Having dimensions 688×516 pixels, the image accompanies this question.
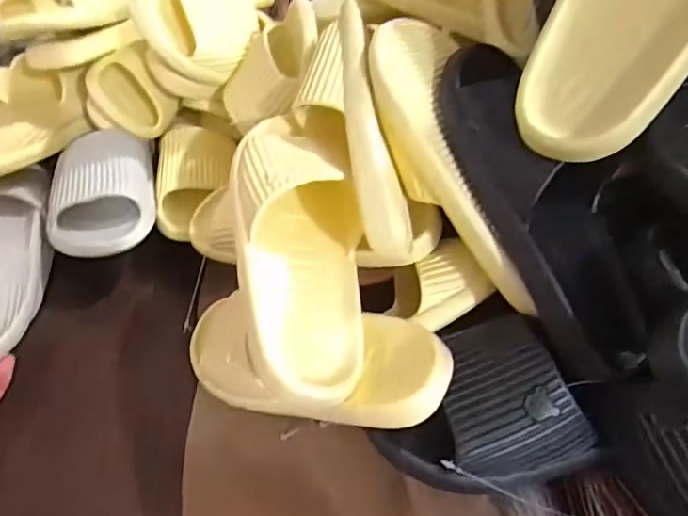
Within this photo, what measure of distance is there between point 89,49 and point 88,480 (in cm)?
43.1

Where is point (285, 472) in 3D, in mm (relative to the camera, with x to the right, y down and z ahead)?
(-48, 174, 431)

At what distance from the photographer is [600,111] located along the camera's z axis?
1.111ft

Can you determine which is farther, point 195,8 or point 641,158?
point 195,8

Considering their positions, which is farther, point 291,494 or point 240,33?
point 240,33

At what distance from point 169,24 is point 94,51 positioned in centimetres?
9.3

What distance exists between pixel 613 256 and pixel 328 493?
0.939 ft

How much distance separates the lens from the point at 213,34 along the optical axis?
1.751 feet

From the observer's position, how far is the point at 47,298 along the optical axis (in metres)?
0.533

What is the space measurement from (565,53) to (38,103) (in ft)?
1.908

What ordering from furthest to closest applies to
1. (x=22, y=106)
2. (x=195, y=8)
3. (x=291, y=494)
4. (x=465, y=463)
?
(x=22, y=106) > (x=195, y=8) > (x=291, y=494) > (x=465, y=463)

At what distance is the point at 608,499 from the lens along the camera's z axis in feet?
1.325

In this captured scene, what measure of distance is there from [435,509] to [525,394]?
0.412 ft

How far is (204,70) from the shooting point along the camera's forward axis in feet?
1.811

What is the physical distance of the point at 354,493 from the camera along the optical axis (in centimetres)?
42.6

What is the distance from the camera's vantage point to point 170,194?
57.8 cm

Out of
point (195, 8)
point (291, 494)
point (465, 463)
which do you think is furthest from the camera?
point (195, 8)

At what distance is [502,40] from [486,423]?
12.67 inches

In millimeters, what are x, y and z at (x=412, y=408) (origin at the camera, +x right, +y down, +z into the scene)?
(46, 102, 370)

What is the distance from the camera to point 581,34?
1.150 feet

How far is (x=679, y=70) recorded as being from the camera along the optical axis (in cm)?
31.9

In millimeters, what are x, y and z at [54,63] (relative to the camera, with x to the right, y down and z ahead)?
(-307, -206, 543)
